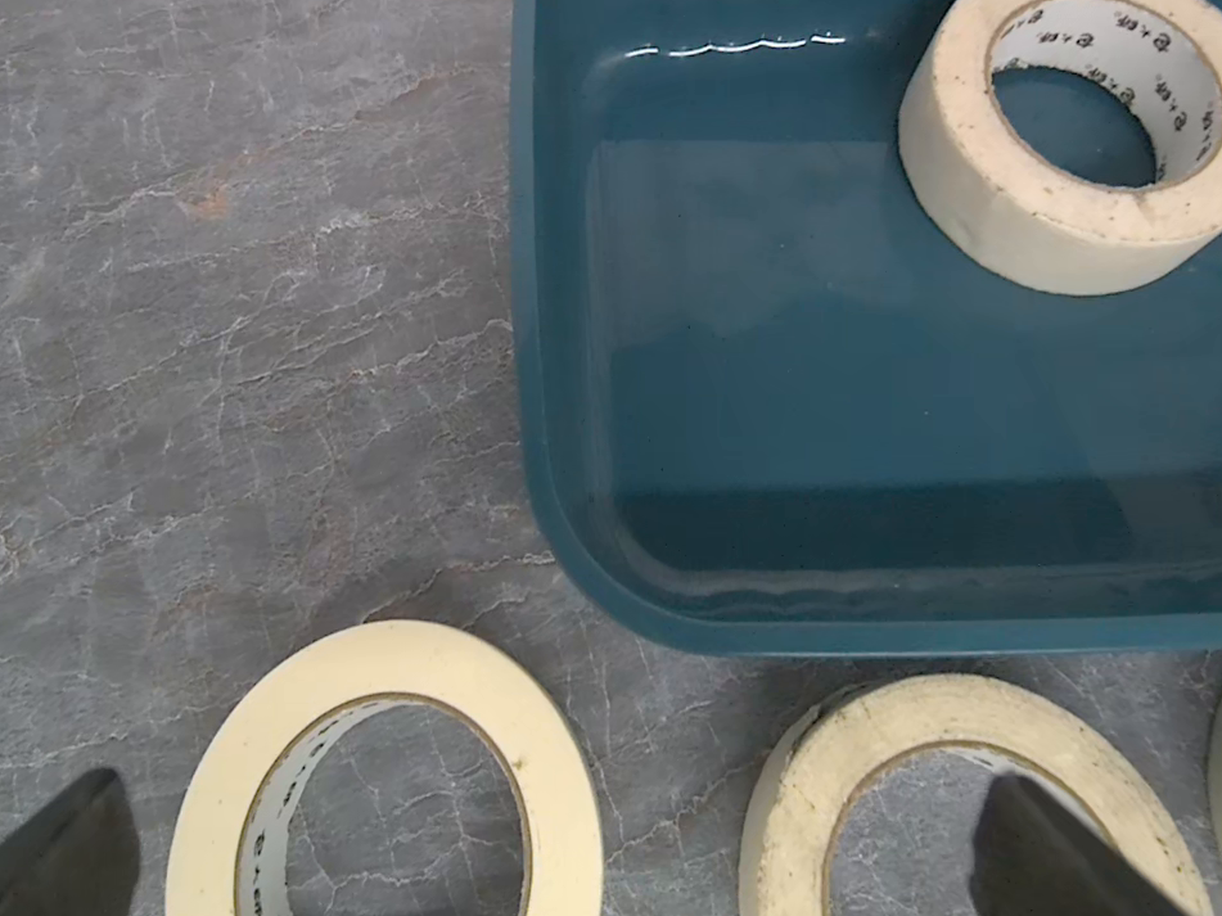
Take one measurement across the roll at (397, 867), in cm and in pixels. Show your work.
Real span ≈ 11.5 cm
Edge pixels: (168, 867), (602, 867)
Span in the image = 602 - 168 = 434 px
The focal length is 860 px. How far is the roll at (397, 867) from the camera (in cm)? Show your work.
Distance = focal length · real span / span in the image = 860 · 11.5 / 434 = 22.8 cm
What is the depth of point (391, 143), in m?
0.356
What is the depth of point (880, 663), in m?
0.273
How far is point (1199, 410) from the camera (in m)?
0.292
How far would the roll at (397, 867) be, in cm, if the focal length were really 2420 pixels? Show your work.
Distance = focal length · real span / span in the image = 2420 · 11.5 / 434 = 64.1 cm
